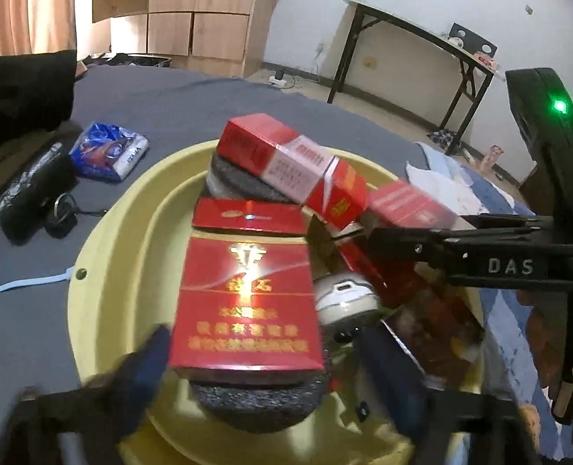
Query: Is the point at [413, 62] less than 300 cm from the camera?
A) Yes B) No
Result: A
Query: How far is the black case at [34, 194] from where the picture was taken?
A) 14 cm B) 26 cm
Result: A
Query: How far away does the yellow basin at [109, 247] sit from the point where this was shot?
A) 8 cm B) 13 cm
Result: B
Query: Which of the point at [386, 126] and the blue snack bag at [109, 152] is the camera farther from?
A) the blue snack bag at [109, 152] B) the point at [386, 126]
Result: B
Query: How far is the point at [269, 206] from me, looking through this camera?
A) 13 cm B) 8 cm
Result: A
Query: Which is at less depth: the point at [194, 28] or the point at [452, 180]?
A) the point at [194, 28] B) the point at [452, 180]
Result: B
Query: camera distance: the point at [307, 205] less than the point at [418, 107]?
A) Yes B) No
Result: A
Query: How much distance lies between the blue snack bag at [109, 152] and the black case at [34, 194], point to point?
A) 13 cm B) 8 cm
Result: B
